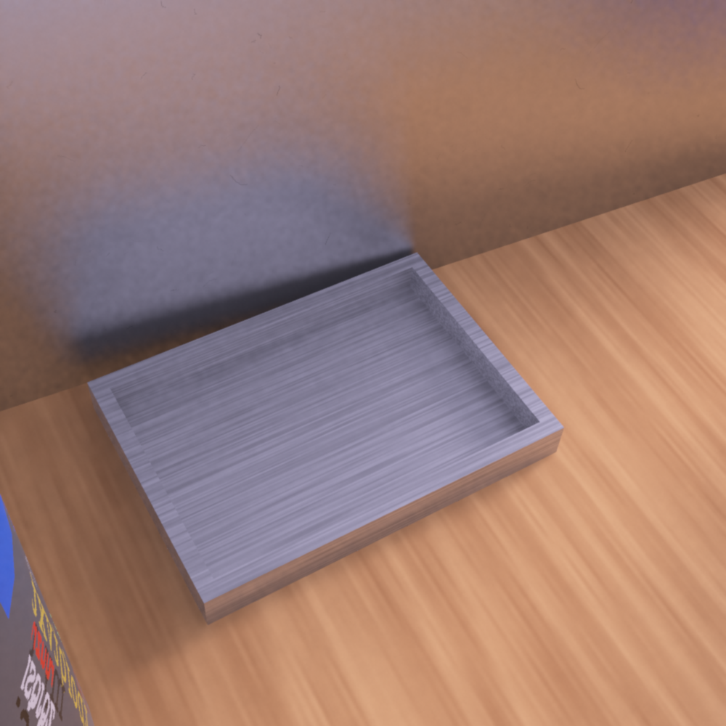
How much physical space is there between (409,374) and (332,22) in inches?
3.84

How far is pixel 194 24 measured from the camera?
223mm

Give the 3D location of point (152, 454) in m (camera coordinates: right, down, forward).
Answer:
(-0.054, 0.023, 0.273)

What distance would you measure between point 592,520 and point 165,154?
137 mm

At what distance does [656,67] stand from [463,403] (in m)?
0.109

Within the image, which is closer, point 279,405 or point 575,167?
point 279,405

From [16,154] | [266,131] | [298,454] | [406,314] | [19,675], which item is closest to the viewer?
[19,675]

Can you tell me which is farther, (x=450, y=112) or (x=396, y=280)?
(x=396, y=280)

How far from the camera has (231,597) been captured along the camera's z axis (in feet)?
0.800

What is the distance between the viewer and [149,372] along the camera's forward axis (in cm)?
28.0

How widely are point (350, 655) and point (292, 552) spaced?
0.027 meters

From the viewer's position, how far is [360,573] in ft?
0.845

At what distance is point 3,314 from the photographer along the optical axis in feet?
0.849

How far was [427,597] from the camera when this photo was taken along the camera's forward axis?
0.834 feet

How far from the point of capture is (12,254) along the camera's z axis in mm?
247

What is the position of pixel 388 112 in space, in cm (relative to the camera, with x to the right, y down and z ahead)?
(0.6, -6.2, 26.7)

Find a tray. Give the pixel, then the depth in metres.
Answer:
(318, 430), 0.280 metres

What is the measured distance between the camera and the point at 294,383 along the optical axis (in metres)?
0.289
